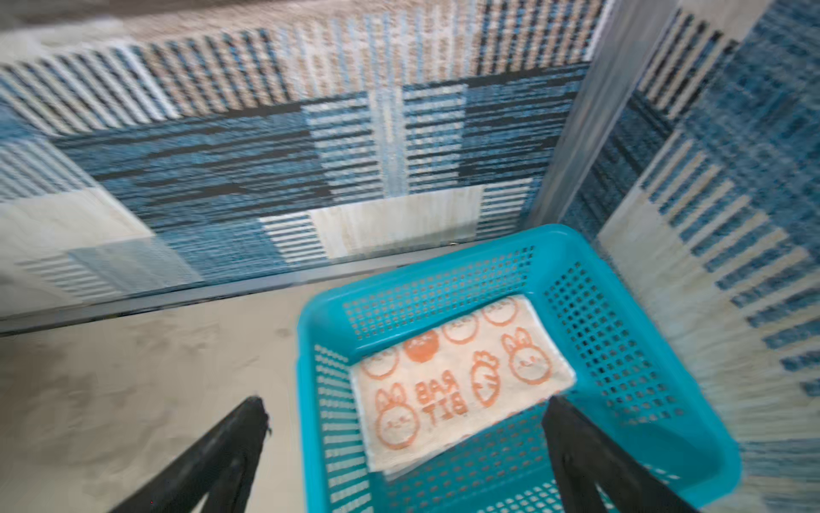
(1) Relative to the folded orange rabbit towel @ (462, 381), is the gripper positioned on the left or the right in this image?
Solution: left
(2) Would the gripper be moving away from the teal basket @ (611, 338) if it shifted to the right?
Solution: nope
